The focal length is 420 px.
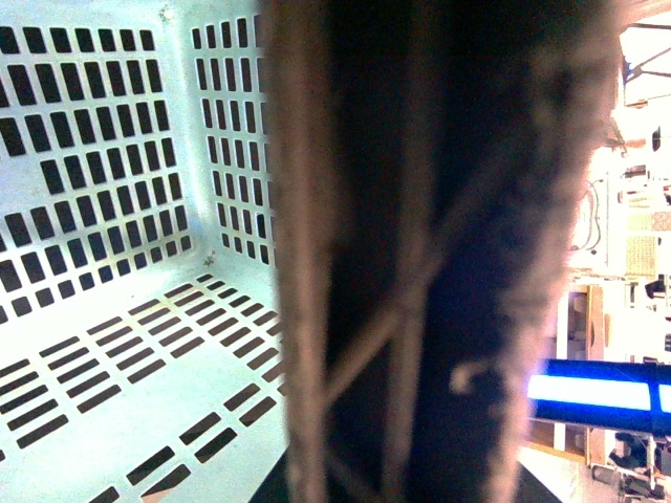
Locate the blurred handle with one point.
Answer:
[420, 262]

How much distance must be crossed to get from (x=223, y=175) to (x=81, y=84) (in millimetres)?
103

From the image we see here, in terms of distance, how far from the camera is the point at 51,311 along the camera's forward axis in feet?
0.937

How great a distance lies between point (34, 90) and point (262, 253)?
0.171 m

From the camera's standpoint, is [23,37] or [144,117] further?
[144,117]

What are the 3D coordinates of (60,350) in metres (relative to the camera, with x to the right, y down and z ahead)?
(-0.188, 0.064, 0.283)

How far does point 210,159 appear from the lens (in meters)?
0.308

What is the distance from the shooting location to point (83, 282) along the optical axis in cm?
28.9

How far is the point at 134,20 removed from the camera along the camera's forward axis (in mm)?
260

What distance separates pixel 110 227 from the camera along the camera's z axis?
0.935 ft

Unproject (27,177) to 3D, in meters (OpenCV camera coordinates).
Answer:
(-0.187, -0.048, 0.252)

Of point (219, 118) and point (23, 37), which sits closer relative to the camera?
point (23, 37)

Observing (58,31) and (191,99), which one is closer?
(58,31)

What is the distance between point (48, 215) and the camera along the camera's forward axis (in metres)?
0.266

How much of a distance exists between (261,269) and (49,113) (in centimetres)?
16.8

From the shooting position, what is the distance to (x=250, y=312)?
314mm

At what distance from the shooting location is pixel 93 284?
0.292m

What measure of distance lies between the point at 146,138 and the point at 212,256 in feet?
0.343
